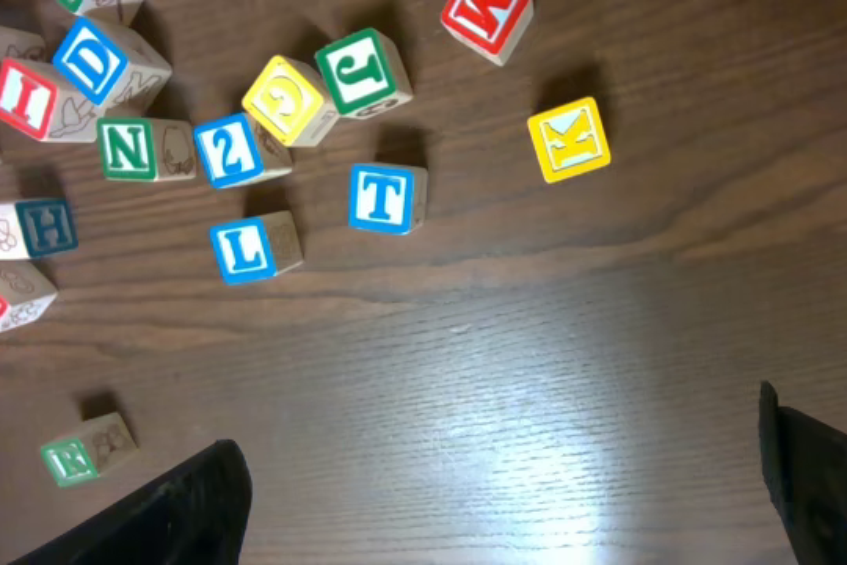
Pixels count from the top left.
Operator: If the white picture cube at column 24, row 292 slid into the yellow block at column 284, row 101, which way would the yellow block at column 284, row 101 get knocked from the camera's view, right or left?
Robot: right
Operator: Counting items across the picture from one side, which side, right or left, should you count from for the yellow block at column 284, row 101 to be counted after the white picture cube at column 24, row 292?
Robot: left
